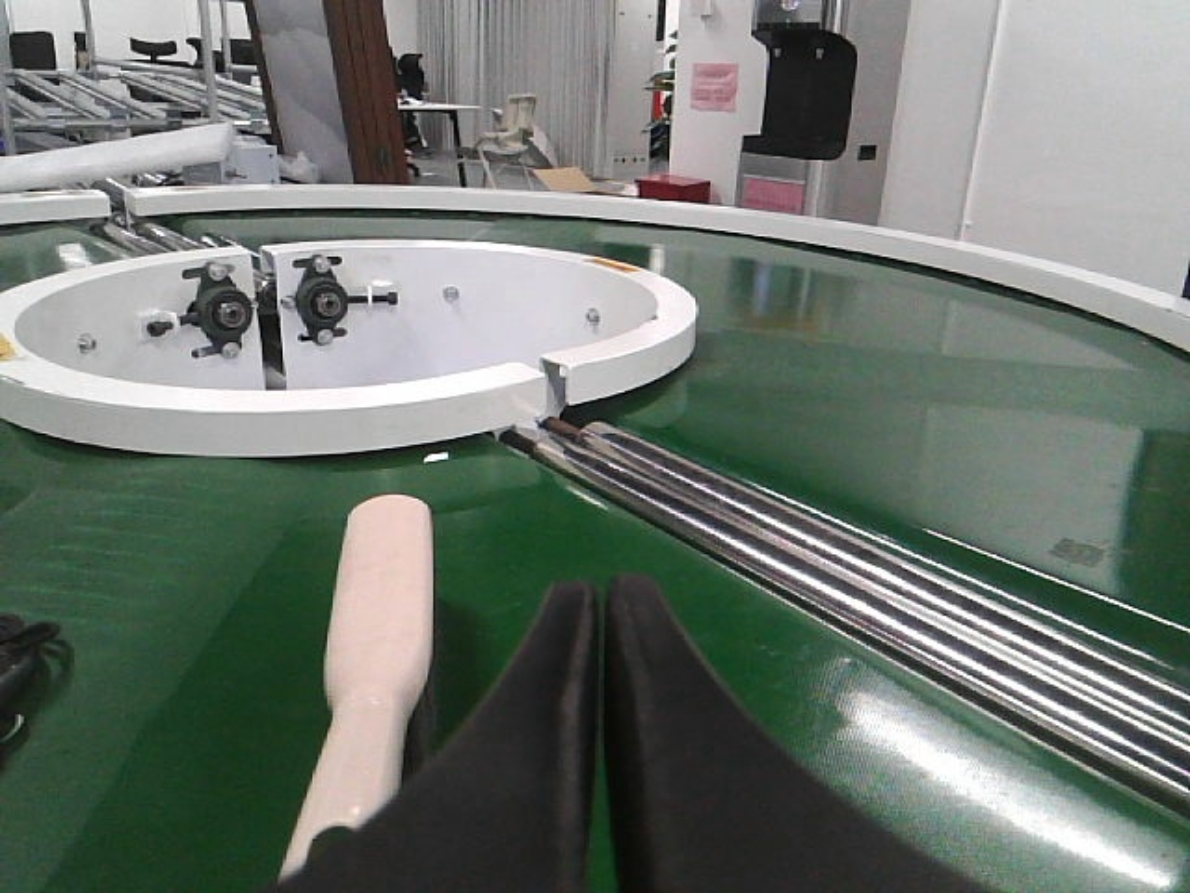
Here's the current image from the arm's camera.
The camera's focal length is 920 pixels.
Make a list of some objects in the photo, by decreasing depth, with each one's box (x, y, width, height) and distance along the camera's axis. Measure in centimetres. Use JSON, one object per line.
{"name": "white cardboard tube", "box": [0, 123, 234, 69], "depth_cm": 182.8}
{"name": "white curved plastic frame", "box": [0, 242, 697, 214], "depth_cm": 112.8}
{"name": "white curved plastic frame", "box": [128, 186, 1062, 166], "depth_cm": 95.9}
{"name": "metal rod", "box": [530, 426, 660, 385], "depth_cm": 38.5}
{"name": "white plastic handle", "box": [281, 495, 152, 381], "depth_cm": 31.3}

